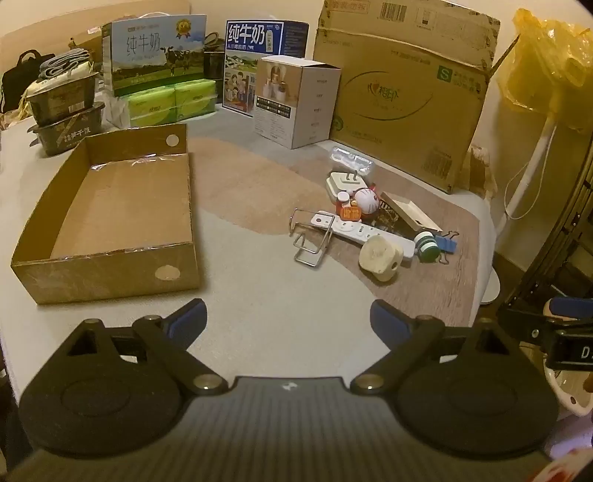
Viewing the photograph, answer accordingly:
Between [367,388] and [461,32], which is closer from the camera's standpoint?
[367,388]

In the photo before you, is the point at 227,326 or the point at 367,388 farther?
the point at 227,326

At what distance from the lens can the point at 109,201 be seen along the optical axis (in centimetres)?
35.6

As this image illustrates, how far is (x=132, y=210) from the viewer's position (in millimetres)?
351

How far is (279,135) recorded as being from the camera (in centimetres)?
56.6

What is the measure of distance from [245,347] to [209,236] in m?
0.155

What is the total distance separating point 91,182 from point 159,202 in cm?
16.5

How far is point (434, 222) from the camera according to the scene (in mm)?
425

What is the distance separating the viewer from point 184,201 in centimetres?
37.8

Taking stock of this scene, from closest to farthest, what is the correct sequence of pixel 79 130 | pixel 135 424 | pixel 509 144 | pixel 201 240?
pixel 135 424 → pixel 201 240 → pixel 79 130 → pixel 509 144

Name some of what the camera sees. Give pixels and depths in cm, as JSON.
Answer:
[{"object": "white plug adapter", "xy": [346, 182], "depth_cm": 42.5}, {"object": "white box", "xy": [296, 99], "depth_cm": 49.2}]

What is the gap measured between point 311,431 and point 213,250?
0.290 metres

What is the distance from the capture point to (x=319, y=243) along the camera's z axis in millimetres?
353

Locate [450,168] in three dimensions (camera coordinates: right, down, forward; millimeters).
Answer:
(327, -134, 484)

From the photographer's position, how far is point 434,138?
475 mm

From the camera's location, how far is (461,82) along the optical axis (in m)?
0.381

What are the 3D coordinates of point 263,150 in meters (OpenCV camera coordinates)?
(-0.052, -0.170, 0.540)

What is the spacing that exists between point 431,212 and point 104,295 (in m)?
0.502
